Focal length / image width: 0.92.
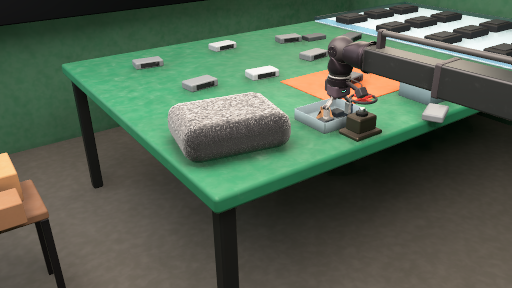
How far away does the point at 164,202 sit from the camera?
2751mm

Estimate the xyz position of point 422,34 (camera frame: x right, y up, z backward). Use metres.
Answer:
(1.066, 0.701, -3.017)

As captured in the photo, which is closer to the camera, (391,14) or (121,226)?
(121,226)

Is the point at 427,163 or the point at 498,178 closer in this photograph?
the point at 498,178

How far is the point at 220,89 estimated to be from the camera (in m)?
2.174

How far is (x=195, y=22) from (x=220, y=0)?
28.4 cm

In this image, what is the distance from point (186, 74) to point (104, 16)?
1.358 m

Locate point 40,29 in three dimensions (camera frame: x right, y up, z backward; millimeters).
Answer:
(-1451, 771, -3172)

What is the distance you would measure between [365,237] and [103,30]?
2336 millimetres

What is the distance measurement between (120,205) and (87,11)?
1.230m

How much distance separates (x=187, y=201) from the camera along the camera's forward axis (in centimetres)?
275.6

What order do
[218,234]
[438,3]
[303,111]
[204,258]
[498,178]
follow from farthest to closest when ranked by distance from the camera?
[438,3] > [498,178] > [204,258] > [303,111] > [218,234]

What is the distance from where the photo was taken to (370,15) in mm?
3466

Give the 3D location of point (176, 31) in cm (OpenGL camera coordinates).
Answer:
(-63.1, 89.3, -373.9)

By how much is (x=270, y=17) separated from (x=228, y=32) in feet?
1.473

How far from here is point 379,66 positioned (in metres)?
1.147

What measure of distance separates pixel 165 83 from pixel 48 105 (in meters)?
1.533

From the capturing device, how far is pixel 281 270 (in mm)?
2211

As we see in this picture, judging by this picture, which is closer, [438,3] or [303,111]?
[303,111]

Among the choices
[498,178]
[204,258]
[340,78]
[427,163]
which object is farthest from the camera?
[427,163]

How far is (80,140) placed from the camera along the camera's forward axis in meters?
3.532

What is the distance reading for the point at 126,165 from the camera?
3.166m

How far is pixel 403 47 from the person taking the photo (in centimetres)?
278.5
